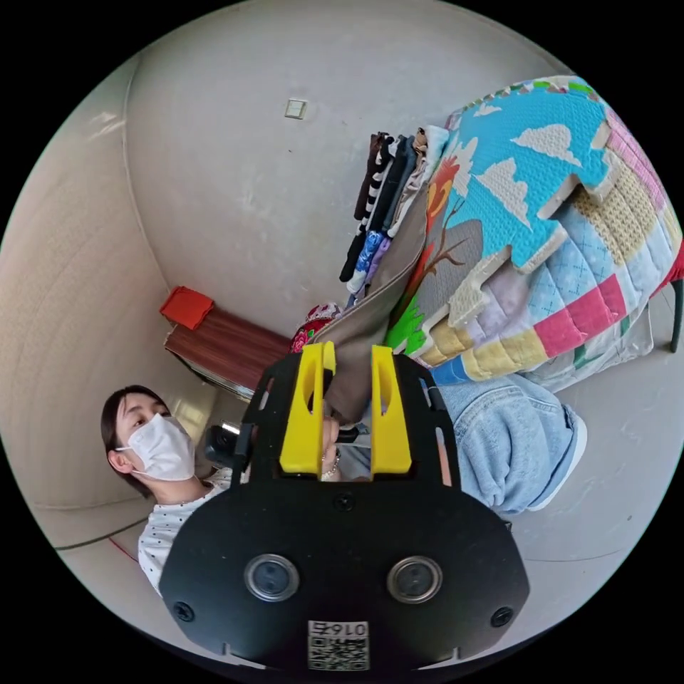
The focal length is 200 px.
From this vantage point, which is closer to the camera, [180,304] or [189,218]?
[189,218]

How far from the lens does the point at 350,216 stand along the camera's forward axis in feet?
4.00

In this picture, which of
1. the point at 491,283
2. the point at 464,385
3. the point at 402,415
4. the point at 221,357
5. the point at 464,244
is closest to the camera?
the point at 402,415

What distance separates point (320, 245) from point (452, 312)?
4.987 feet

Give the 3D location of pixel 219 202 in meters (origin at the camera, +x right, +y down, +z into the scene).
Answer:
(-1.066, -1.218, 1.221)

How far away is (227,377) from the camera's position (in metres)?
2.18

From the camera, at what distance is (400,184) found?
633mm

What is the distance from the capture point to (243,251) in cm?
164.3

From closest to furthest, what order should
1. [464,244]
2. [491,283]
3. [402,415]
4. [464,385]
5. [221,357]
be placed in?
[402,415], [491,283], [464,244], [464,385], [221,357]

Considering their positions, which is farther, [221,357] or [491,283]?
[221,357]

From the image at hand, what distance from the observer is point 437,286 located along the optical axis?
0.26 m

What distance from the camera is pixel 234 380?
2.20m

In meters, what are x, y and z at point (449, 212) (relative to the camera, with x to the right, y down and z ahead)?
(0.179, -0.231, 0.270)

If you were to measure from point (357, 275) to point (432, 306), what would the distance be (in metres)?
0.93

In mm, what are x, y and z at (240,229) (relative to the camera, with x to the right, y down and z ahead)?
(-925, -1034, 1443)

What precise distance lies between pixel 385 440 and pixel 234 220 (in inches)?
77.85

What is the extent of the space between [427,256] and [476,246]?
0.474ft

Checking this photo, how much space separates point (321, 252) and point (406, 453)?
1687 mm

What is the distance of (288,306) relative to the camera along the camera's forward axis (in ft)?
7.18

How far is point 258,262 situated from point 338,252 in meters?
0.83

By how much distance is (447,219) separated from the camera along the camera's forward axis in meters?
0.27

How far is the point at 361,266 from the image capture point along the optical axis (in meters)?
1.04

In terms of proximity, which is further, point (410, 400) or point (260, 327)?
point (260, 327)
